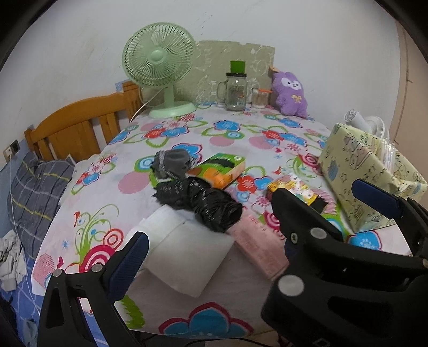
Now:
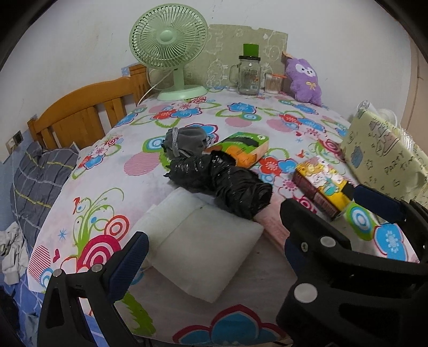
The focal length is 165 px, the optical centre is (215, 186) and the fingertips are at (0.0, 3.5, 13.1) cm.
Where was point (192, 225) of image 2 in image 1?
[177, 236]
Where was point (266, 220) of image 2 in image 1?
[236, 233]
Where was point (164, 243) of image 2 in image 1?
[155, 250]
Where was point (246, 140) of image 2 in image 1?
[223, 161]
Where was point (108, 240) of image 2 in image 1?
[106, 249]
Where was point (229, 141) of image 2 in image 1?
[208, 163]
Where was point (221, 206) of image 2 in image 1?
[200, 221]
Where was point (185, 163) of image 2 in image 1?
[169, 186]
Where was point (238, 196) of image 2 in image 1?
[210, 214]
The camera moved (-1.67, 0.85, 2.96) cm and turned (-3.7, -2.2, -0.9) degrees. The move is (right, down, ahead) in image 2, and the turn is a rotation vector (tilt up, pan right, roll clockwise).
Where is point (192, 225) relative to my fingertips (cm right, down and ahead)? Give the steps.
Same point in image 1: (177, 236)
Lens distortion: too large to triangulate
Depth: about 12.3 cm
Right of the camera = (x - centre x) * depth / focal length = (192 - 215) * 12.3 / 165 = -1.7 cm
Down from the camera = (y - centre y) * depth / focal length = (225 - 186) * 12.3 / 165 = 2.9 cm
Offset = (right, down, depth) - fingertips = (-1.7, 2.9, 12.3) - (0.0, 3.5, 13.1) = (-1.7, -0.6, -0.8) cm
Would closing now pinch that exact spot? yes
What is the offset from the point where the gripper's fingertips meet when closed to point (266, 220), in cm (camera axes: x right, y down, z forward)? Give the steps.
Same point in image 1: (236, 233)
Lens distortion: small
Without the rotation = (236, 233) rotated by (3.7, 2.2, 0.9) degrees = (241, 222)
Parallax in x = 241 - 266 = -25 px
Pixels from centre = 241 - 215 = 26 px
Depth = (focal length * move right - pixels from centre * move ahead) / parallax = (165 * (-1.67) - 26 * 2.96) / (-25) = (-275.55 - 76.96) / (-25) = -352.51 / (-25) = 14.1 cm
Right of the camera: about 4.5 cm
Down from the camera: about 3.1 cm
Offset = (right, down, depth) - fingertips = (4.5, 3.1, 14.1) - (0.0, 3.5, 13.1) = (4.5, -0.4, 1.0) cm
Would closing now pinch that exact spot? maybe
